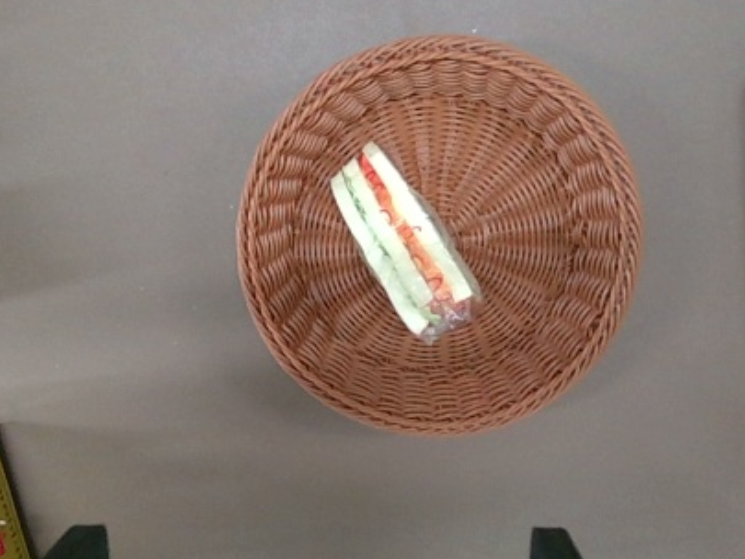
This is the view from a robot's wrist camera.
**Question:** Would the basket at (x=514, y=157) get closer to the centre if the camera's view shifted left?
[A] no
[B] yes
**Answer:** A

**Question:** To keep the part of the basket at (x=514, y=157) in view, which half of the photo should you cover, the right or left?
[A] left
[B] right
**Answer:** A

